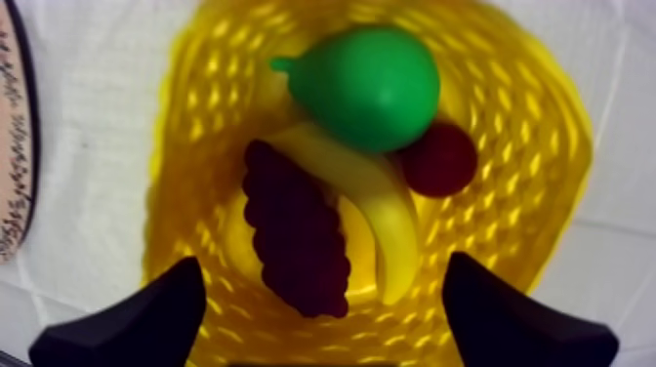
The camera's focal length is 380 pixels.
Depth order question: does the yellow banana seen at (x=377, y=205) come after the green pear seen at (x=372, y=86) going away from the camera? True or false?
true
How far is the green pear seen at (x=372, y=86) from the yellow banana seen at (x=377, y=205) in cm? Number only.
7.6
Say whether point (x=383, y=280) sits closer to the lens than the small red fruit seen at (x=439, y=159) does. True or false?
false
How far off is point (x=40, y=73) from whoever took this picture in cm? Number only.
19.6
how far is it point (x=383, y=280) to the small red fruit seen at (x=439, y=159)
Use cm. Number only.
8.6
